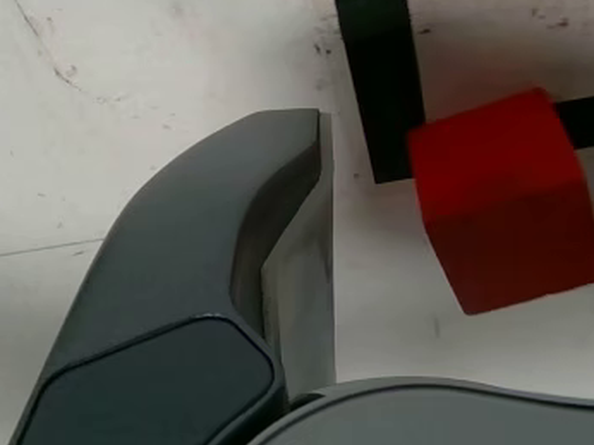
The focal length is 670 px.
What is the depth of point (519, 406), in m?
0.061
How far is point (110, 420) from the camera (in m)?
0.067
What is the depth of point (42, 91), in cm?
18.5
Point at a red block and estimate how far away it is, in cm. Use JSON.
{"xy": [505, 200], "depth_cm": 16.2}
